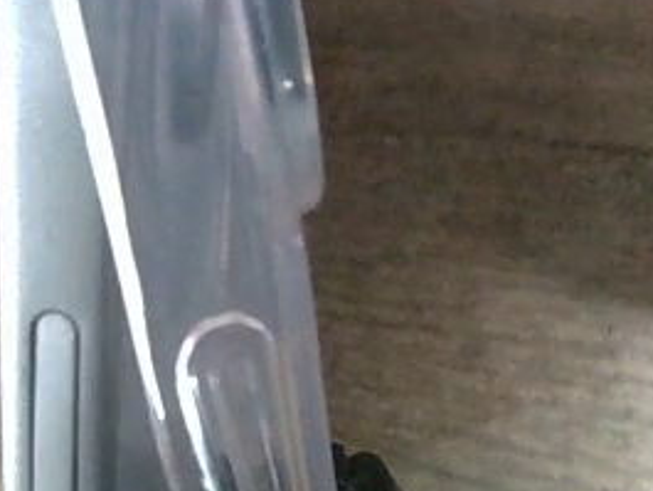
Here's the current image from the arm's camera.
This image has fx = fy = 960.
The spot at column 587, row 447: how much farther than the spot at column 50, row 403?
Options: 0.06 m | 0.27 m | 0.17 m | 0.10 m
0.06 m
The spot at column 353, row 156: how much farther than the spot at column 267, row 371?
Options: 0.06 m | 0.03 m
0.06 m
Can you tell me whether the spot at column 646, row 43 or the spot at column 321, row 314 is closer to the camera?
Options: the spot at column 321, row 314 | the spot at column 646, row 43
the spot at column 646, row 43
